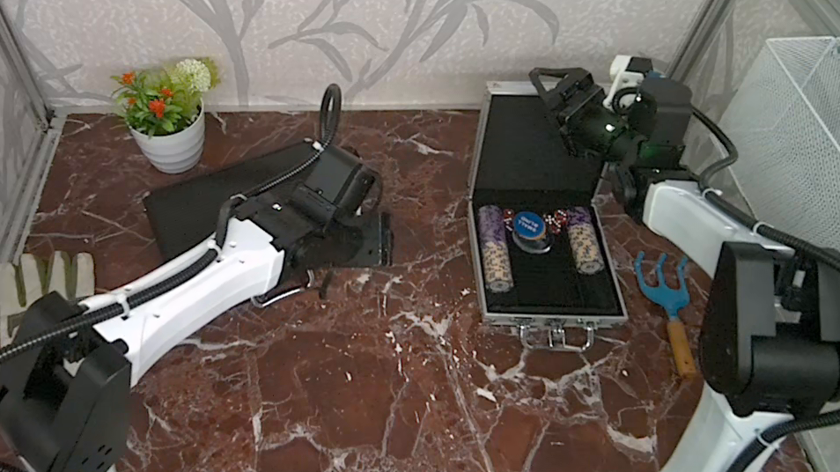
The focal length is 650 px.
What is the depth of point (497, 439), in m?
0.85
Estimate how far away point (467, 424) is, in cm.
86.3
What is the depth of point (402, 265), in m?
1.02
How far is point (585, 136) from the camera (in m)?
0.85
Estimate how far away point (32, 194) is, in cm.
114.1
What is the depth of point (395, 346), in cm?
93.5
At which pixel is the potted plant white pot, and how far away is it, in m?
(163, 106), 1.029 m
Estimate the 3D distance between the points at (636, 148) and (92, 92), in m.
0.95
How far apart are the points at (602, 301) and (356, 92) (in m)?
0.57
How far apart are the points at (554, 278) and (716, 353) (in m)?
0.44
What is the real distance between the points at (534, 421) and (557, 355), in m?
0.10
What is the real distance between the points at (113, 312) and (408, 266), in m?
0.61
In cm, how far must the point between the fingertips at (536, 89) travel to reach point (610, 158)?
16.3
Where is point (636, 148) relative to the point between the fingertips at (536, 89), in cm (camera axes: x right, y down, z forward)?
6.1, 9.1, -17.1
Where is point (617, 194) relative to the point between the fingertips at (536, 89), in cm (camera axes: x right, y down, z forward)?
3.8, 14.5, -17.5
